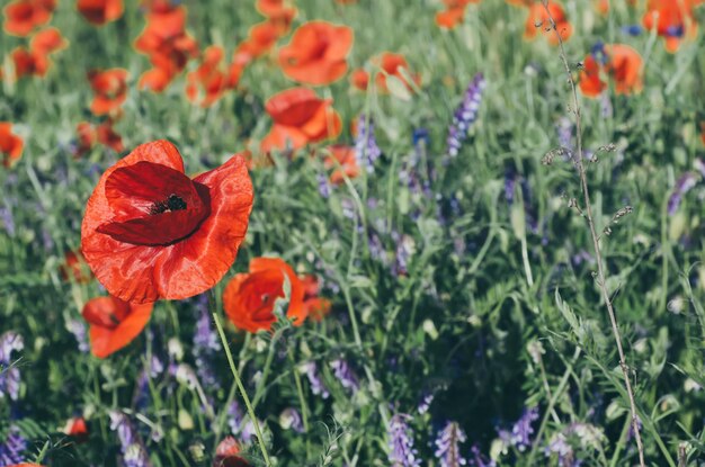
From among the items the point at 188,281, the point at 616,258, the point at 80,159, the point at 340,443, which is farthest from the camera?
the point at 80,159

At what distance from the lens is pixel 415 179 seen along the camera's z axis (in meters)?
2.14

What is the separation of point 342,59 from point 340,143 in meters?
0.36

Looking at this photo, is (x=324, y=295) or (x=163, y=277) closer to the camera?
(x=163, y=277)

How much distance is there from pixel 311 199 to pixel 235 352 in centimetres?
39

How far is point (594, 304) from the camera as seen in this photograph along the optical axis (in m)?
1.85

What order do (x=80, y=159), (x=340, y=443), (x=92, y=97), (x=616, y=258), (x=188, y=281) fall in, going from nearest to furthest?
(x=188, y=281) → (x=340, y=443) → (x=616, y=258) → (x=80, y=159) → (x=92, y=97)

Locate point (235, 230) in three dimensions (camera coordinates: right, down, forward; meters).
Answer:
(-0.16, 0.00, 1.26)

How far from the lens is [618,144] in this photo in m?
2.20

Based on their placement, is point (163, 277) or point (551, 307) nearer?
point (163, 277)

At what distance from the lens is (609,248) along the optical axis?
1943 mm

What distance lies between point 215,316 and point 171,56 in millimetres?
2111

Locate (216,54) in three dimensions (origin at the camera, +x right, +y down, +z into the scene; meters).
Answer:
(-0.44, -0.58, 3.07)

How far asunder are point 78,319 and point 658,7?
1.83 m

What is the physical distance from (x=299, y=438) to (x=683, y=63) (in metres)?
1.46

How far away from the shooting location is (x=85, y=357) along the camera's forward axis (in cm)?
212

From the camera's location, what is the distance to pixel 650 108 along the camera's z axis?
2.38m

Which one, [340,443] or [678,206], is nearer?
[340,443]

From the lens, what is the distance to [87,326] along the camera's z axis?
2156 mm

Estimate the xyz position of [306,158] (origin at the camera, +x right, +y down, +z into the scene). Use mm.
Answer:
(-119, -197, 2461)

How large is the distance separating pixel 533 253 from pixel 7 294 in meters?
1.23

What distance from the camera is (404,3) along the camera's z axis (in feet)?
14.5

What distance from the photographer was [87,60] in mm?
4703
